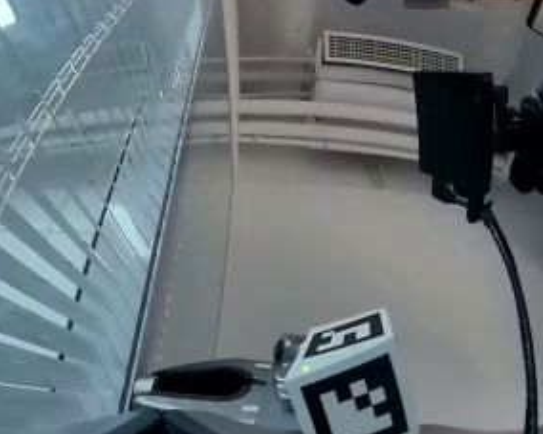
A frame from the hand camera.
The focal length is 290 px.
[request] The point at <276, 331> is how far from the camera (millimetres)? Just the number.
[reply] 1738
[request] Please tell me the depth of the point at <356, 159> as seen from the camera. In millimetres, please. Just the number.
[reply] 2758
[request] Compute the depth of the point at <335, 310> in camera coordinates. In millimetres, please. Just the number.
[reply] 1891
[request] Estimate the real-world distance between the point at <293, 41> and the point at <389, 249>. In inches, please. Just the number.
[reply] 68.9
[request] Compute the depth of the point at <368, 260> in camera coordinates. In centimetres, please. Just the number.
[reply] 214.9
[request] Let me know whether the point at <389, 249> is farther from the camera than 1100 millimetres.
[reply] yes
